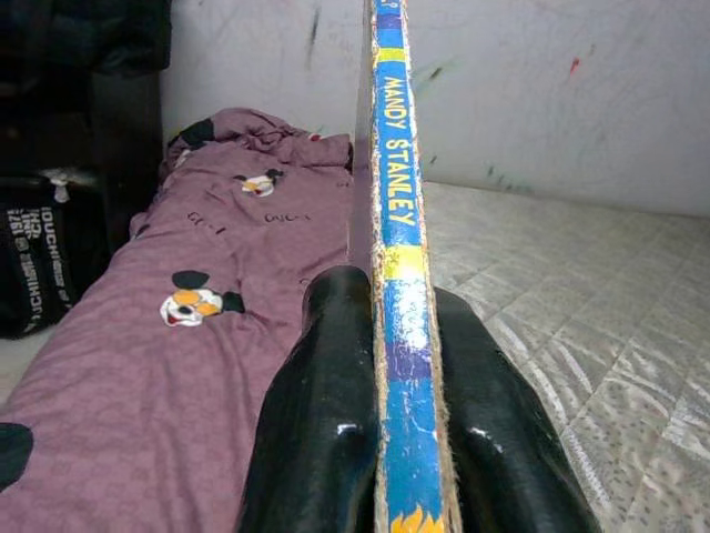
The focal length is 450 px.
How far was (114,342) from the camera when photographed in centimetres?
56.7

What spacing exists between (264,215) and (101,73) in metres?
0.40

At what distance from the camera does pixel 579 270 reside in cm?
99.5

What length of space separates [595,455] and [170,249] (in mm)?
703

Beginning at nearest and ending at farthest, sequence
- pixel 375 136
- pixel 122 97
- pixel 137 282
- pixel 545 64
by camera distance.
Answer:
pixel 375 136 < pixel 137 282 < pixel 122 97 < pixel 545 64

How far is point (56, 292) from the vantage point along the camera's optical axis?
1.05 meters

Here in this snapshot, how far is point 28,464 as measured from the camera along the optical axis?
0.41 meters

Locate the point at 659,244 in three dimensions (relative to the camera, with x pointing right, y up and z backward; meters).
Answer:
(0.824, 0.054, -1.227)

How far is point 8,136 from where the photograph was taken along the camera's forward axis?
88.6 centimetres

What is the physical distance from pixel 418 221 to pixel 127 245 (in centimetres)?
82.1

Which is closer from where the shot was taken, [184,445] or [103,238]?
[184,445]

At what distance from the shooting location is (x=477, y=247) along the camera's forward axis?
1.01m

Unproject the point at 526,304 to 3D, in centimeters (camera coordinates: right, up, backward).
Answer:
(30.8, -7.4, -82.7)

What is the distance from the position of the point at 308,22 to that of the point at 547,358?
99.3 centimetres

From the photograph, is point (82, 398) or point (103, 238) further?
point (103, 238)

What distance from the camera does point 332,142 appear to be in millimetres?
1216

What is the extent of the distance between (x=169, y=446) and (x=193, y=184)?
0.66 m

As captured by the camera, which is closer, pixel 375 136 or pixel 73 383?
pixel 375 136

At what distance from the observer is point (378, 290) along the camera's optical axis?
0.07 m

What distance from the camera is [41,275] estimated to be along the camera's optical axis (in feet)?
3.35

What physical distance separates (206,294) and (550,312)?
1.964ft

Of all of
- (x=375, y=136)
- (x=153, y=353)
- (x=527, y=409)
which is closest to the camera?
(x=527, y=409)

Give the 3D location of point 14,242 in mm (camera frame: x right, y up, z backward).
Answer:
(-757, 48, -982)
